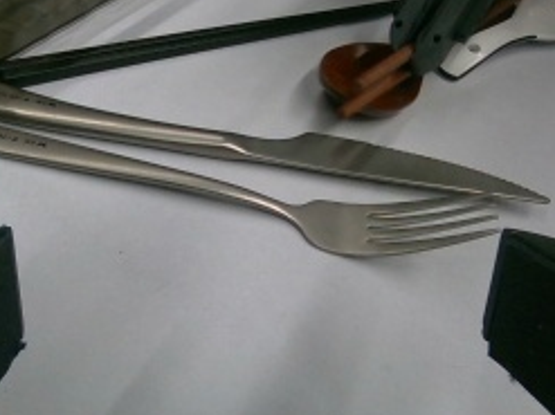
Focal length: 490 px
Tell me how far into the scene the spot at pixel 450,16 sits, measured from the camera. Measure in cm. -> 21.5 cm.
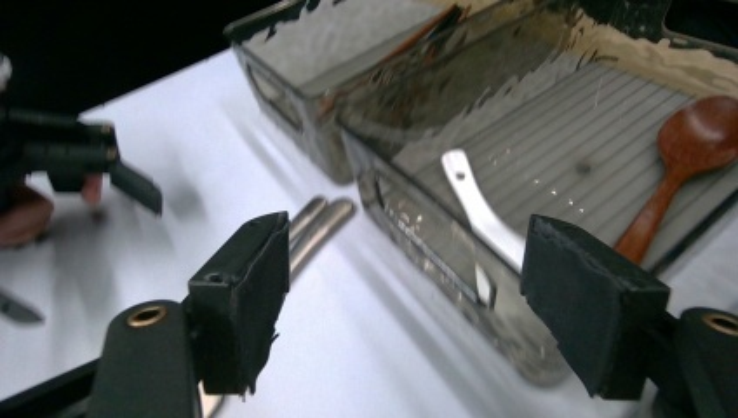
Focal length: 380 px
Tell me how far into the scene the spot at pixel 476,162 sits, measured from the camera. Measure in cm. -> 26.7 cm.
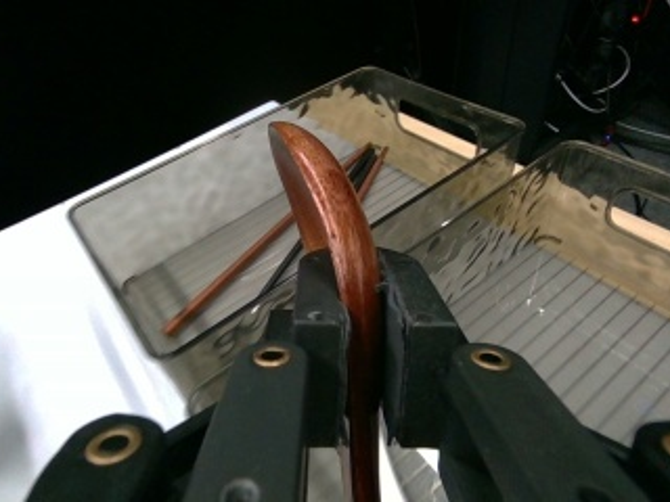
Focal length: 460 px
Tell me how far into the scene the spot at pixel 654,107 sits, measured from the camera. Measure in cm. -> 146.3 cm.
